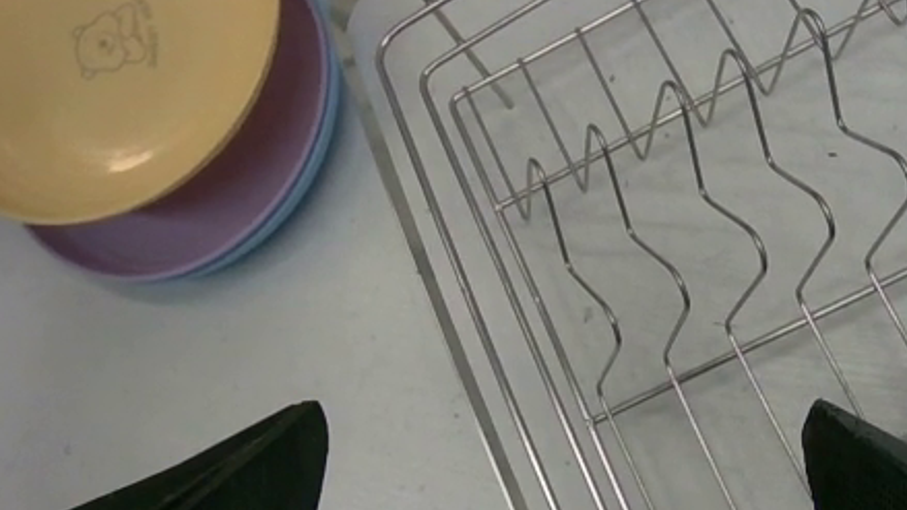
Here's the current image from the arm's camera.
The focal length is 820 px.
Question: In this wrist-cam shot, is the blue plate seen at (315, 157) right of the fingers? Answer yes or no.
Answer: no

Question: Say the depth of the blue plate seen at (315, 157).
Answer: 41.3 centimetres

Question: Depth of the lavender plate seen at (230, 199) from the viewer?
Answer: 42.2 centimetres

